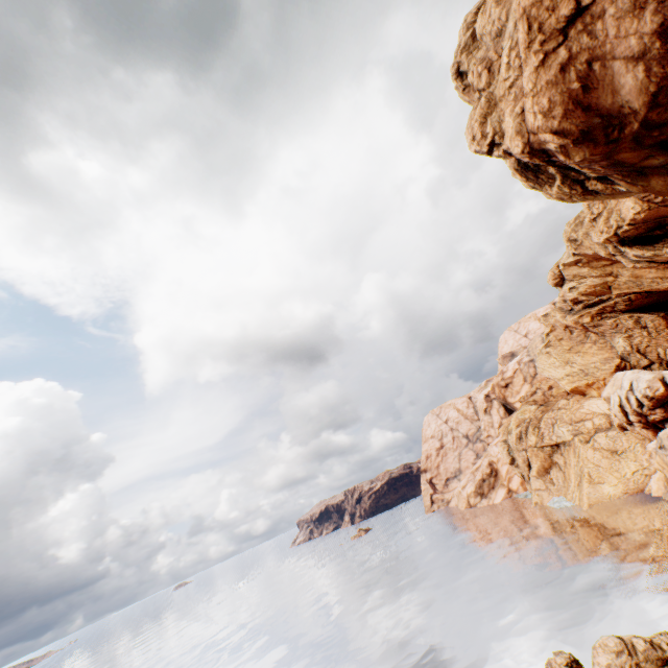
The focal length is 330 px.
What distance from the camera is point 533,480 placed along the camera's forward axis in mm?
60031

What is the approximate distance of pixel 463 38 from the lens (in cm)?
2531

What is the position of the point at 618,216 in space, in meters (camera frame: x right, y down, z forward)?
(26.41, -10.90, 31.02)

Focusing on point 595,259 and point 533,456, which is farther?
point 533,456

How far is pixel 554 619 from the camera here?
2648 cm

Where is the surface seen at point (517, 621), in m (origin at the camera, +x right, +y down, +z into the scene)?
(15.55, 24.42, 28.36)

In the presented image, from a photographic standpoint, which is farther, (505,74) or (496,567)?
(496,567)

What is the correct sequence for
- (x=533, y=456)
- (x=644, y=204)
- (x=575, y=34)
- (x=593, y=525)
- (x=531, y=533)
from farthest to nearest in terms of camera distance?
1. (x=533, y=456)
2. (x=531, y=533)
3. (x=593, y=525)
4. (x=644, y=204)
5. (x=575, y=34)

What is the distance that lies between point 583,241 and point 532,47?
115ft

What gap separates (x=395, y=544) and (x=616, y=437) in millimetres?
51960

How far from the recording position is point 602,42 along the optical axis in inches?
460

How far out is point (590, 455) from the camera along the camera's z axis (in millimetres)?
50875

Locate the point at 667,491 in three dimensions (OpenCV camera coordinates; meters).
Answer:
(38.50, 18.14, 38.56)

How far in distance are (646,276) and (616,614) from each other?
36.2 meters

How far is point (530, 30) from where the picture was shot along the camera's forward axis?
43.8 ft

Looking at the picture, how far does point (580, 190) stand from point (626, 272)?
33.7 m

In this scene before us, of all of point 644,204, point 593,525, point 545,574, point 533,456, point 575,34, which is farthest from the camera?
point 533,456

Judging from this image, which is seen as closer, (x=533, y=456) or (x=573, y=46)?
(x=573, y=46)

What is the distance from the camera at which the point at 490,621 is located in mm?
30125

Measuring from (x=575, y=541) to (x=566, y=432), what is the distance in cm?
2413

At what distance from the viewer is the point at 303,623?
172ft

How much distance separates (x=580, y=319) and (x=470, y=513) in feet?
161

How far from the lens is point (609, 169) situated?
1480cm
